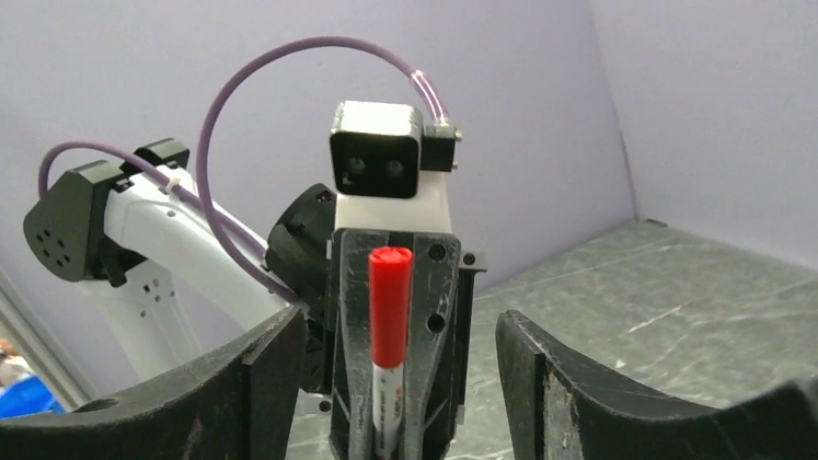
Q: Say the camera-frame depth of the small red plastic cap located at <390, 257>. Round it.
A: 13 centimetres
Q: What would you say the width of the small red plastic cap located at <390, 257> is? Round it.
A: 1 centimetre
